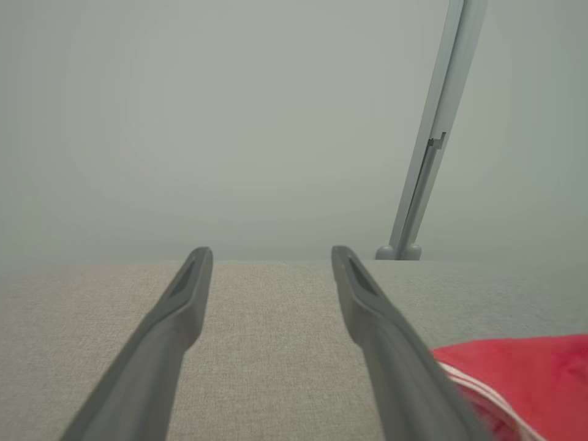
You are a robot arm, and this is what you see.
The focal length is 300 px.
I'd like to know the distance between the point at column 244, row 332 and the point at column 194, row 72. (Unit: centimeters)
approx. 45.9 cm
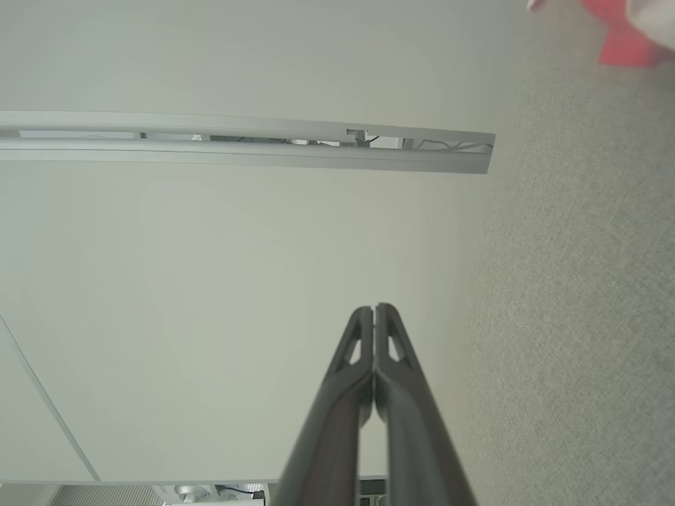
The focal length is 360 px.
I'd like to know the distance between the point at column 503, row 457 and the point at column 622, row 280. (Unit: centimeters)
approx. 18.7 cm
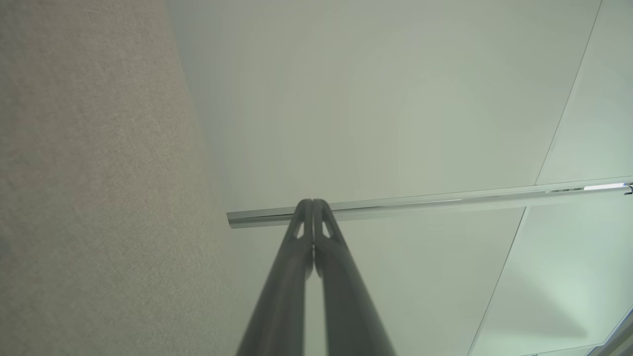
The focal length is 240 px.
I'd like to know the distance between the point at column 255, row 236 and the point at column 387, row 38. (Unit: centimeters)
approx. 69.1 cm
